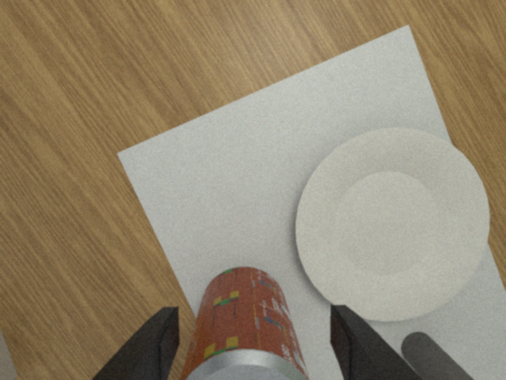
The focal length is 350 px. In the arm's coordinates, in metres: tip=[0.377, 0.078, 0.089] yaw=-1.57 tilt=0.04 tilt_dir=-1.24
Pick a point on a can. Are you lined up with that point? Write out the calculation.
Can: at (243, 331)
Going straight down, the gripper lands at: (248, 242)
Gap right in the picture ≈ -0.005 m
Gap up in the picture ≈ -0.018 m
Picture right, in the arm's axes = (cos(yaw), sin(yaw)) = (cos(-1.57), sin(-1.57)) = (0.001, -1.000)
Picture up, in the arm's axes = (-sin(yaw), cos(yaw)) = (1.000, 0.001)
Move = gap right × picture right + gap up × picture up = -0.005 × (0.001, -1.000) + (-0.018) × (1.000, 0.001) = (-0.018, 0.005) m
New position = tip + move = (0.377, 0.078) + (-0.018, 0.005) = (0.359, 0.083) m
Distance to move = √((-0.018)² + 0.005²) = 0.019 m
Lined up (within 0.02 m)? 0.019 < 0.02, so yes
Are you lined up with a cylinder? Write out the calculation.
Cylinder: at (431, 359)
Going straight down, the gripper lands at: (248, 242)
Gap right in the picture ≈ 0.129 m
Gap up in the picture ≈ -0.079 m
Picture right, in the arm's axes = (cos(yaw), sin(yaw)) = (cos(-1.57), sin(-1.57)) = (0.001, -1.000)
Picture up, in the arm's axes = (-sin(yaw), cos(yaw)) = (1.000, 0.001)
Move = gap right × picture right + gap up × picture up = 0.129 × (0.001, -1.000) + (-0.079) × (1.000, 0.001) = (-0.079, -0.129) m
New position = tip + move = (0.377, 0.078) + (-0.079, -0.129) = (0.298, -0.051) m
Distance to move = √((-0.079)² + (-0.129)²) = 0.151 m
Lined up (within 0.02 m)? 0.151 ≥ 0.02, so no
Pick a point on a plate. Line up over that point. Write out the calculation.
Plate: at (392, 224)
Going straight down, the gripper lands at: (248, 242)
Gap right in the picture ≈ 0.111 m
Gap up in the picture ≈ 0.012 m
Picture right, in the arm's axes = (cos(yaw), sin(yaw)) = (cos(-1.57), sin(-1.57)) = (0.001, -1.000)
Picture up, in the arm's axes = (-sin(yaw), cos(yaw)) = (1.000, 0.001)
Move = gap right × picture right + gap up × picture up = 0.111 × (0.001, -1.000) + 0.012 × (1.000, 0.001) = (0.012, -0.111) m
New position = tip + move = (0.377, 0.078) + (0.012, -0.111) = (0.389, -0.033) m
Distance to move = √(0.012² + (-0.111)²) = 0.112 m
Lined up before moving (within 0.02 m)? 0.112 ≥ 0.02, so no
